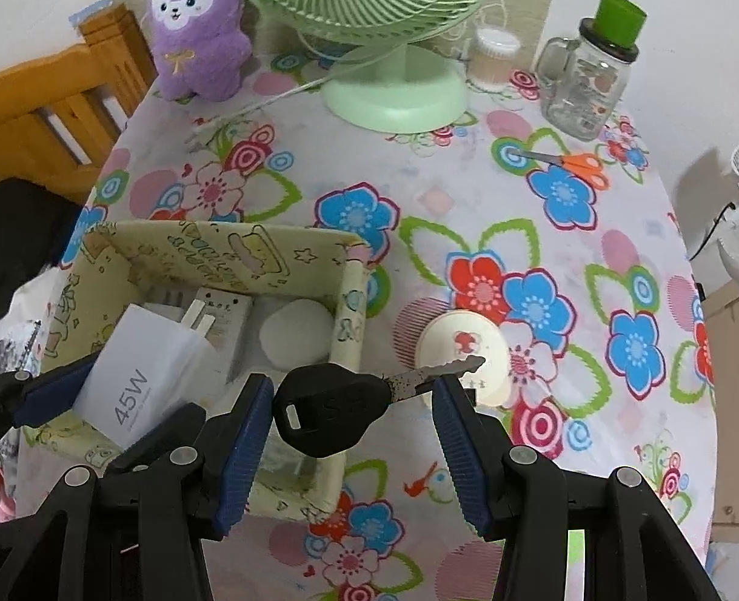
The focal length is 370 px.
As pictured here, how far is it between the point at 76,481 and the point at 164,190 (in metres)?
0.356

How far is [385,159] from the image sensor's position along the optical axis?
0.353 metres

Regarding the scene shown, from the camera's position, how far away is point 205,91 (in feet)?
1.236

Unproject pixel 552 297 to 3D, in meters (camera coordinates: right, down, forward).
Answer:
(0.160, -0.002, 0.299)

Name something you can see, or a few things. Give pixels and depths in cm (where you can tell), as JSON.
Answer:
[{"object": "swab tub", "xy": [491, 55], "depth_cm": 35.2}, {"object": "green lid", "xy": [619, 22], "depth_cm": 22.8}, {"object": "black-headed key", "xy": [331, 408], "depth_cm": 11.7}, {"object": "purple plush toy", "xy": [198, 25], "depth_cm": 30.1}, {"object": "round cream disc", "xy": [462, 352]}, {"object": "charger", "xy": [137, 377], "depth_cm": 12.1}]

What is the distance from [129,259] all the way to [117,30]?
366 millimetres

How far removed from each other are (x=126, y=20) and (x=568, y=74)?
22.37 inches

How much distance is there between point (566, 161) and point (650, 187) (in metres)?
0.134

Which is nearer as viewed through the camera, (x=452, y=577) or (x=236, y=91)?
(x=452, y=577)

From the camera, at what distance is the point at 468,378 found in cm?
26.5

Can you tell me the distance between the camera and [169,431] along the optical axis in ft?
0.366

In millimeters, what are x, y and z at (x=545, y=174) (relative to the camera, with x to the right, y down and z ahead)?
(190, -133, 352)

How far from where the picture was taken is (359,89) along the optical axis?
36.7cm

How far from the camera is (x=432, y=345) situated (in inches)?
10.78

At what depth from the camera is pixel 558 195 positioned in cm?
34.2

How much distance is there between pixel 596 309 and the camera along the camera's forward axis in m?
0.295

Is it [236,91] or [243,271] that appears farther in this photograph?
[236,91]

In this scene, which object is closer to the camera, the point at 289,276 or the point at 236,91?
the point at 289,276
